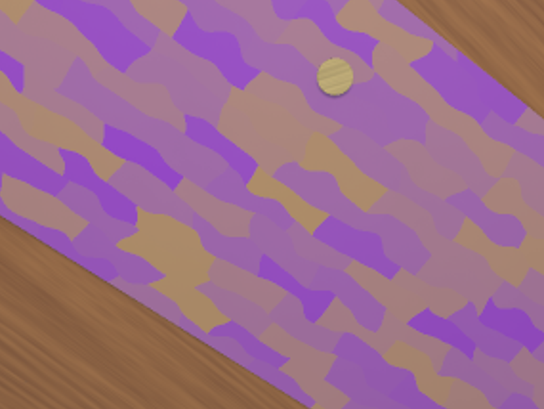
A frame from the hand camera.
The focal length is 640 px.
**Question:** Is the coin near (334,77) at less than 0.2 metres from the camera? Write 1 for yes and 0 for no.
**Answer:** 0

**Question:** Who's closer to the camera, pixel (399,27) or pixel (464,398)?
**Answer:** Pixel (399,27)

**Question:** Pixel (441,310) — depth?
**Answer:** ~0.355 metres

